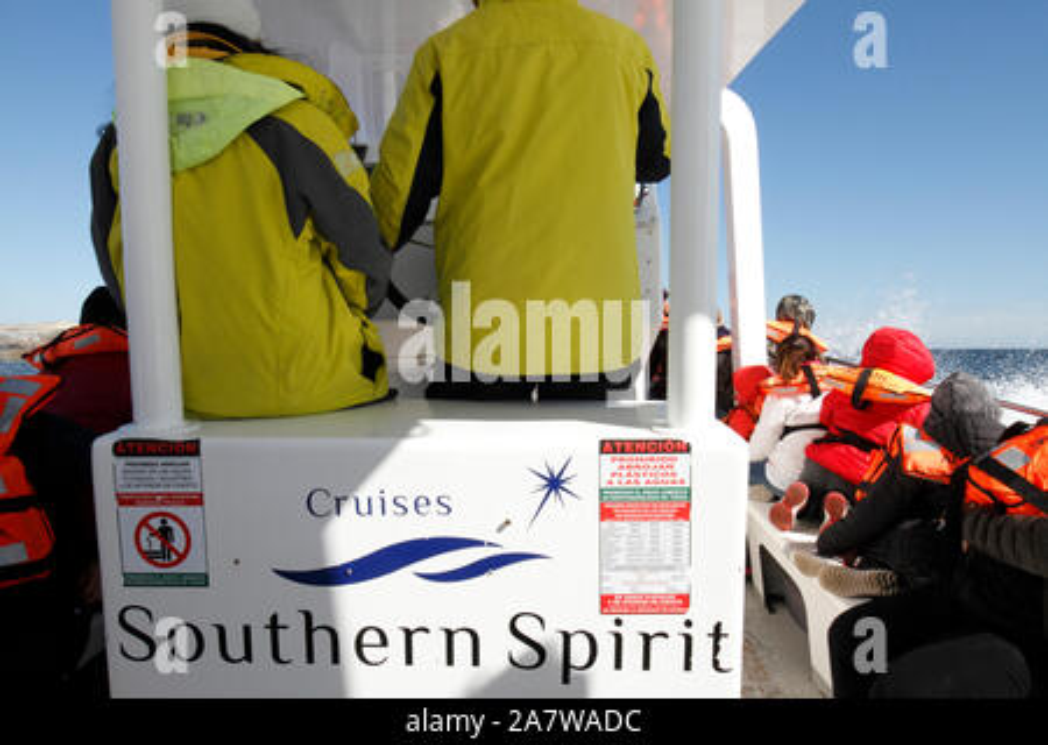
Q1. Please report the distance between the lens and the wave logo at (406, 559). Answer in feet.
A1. 4.8

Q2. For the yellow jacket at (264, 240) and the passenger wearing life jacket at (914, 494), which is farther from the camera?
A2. passenger wearing life jacket

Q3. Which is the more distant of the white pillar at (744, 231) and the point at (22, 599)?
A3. white pillar at (744, 231)

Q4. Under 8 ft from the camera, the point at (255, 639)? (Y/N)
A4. Y

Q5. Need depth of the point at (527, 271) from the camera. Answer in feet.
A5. 5.6

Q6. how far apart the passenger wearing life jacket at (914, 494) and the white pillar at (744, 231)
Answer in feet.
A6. 4.8

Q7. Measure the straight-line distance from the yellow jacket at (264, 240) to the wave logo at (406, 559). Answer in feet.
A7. 2.2

